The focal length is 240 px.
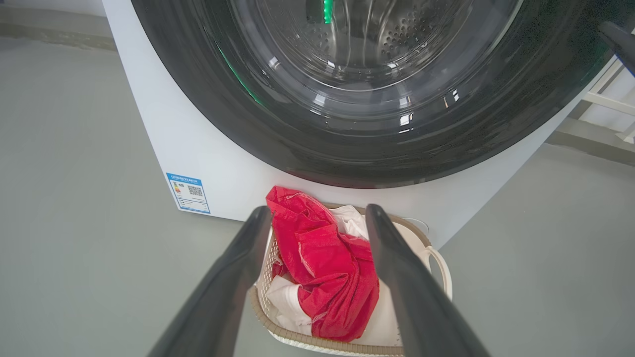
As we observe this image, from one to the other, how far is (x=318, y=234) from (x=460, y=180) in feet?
0.843

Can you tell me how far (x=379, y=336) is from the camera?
43.5 cm

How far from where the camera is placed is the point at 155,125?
40.5 centimetres

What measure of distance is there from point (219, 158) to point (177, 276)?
259mm

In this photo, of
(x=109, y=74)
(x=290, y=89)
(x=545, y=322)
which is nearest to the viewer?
(x=290, y=89)

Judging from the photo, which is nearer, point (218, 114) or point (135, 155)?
point (218, 114)

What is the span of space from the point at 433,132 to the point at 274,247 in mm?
312

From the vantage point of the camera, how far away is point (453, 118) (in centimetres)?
30.1

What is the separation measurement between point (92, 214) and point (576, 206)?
1548 mm

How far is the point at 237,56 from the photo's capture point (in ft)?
0.960

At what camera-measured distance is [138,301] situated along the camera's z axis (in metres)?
0.436

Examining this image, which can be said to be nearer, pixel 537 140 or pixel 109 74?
pixel 537 140

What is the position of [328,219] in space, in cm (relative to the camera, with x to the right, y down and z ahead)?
(1.6, 5.5, 44.7)

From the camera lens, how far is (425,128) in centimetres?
31.5

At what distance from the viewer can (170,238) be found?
1.753 feet

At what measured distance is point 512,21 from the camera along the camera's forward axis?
0.806ft

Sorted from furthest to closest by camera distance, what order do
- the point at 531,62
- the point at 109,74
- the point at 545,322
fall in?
the point at 109,74, the point at 545,322, the point at 531,62

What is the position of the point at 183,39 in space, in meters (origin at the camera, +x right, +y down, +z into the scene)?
(-0.158, -0.174, 0.270)

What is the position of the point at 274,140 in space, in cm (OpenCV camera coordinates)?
(-6.5, -7.1, 34.4)

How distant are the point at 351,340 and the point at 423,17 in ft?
1.544

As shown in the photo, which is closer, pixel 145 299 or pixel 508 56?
pixel 508 56

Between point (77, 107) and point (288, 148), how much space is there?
97.3cm

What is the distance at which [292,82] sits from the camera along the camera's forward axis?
0.333m
